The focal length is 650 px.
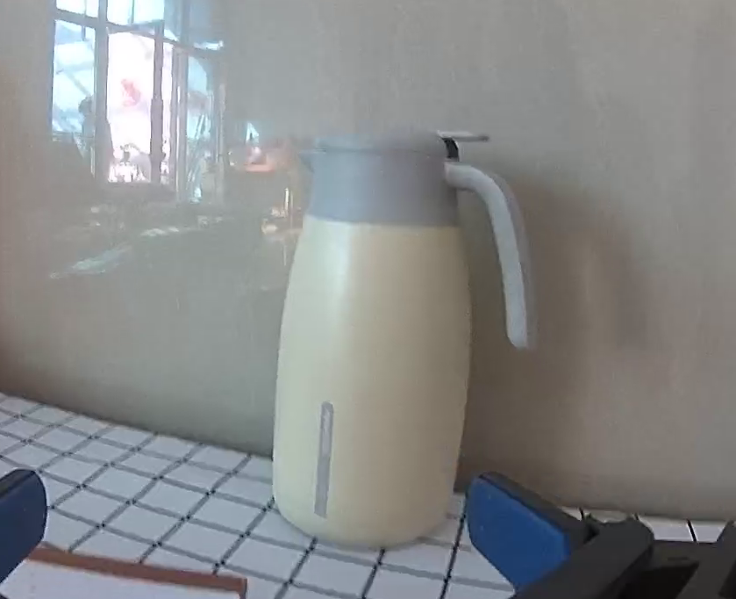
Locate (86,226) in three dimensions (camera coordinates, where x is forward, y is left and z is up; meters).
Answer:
(0.614, 0.280, 0.076)

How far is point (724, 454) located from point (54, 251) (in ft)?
2.21

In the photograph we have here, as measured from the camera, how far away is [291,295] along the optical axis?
17.07 inches

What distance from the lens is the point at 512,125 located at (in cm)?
50.0

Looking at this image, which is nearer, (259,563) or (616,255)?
(259,563)

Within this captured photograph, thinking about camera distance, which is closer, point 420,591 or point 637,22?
point 420,591

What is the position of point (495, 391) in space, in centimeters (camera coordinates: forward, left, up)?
(53.4, -10.6, -7.4)

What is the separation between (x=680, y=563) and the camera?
8.0 cm

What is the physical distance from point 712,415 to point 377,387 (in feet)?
0.99

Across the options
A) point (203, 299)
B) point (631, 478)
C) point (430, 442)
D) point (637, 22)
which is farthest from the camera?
point (203, 299)

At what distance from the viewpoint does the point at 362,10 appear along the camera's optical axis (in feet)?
1.68

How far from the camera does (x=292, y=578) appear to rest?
1.284 ft

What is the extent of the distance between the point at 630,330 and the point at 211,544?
357 millimetres

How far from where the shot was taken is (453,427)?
0.44 metres

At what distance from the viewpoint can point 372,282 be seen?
40.1cm

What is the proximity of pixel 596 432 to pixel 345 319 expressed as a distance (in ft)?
0.83

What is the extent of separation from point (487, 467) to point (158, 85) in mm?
454

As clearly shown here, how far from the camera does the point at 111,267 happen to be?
0.61 metres

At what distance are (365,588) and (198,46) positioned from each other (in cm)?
47.0

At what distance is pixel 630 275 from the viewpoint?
1.622 feet

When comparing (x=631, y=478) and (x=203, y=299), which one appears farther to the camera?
(x=203, y=299)

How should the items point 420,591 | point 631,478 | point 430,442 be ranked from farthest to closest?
point 631,478, point 430,442, point 420,591

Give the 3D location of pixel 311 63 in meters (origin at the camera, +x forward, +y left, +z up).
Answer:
(0.532, 0.043, 0.200)
